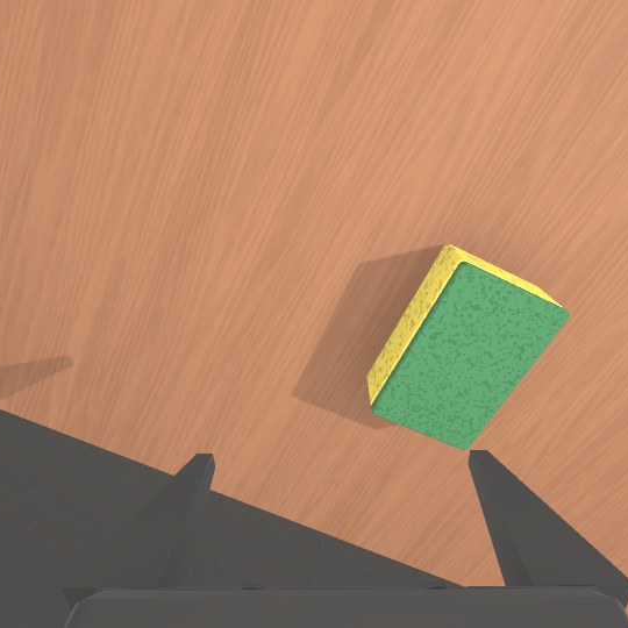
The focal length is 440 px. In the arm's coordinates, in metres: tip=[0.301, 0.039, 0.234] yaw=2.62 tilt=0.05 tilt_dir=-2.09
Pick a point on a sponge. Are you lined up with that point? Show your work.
Sponge: at (461, 348)
Going straight down, the gripper lands at: (336, 284)
Offset right in the image ≈ 0.068 m
Offset up in the image ≈ -0.026 m
Image right, in the arm's axes = (cos(yaw), sin(yaw)) = (cos(2.62), sin(2.62)) = (-0.867, 0.498)
Image up, in the arm's axes = (-sin(yaw), cos(yaw)) = (-0.498, -0.867)
Move = offset right × image right + offset up × image up = 0.068 × (-0.867, 0.498) + (-0.026) × (-0.498, -0.867) = (-0.046, 0.056) m
Goal = tip + move = (0.301, 0.039) + (-0.046, 0.056) = (0.255, 0.095) m
Distance to move = √((-0.046)² + 0.056²) = 0.072 m
Lined up (within 0.02 m)? 0.072 ≥ 0.02, so no
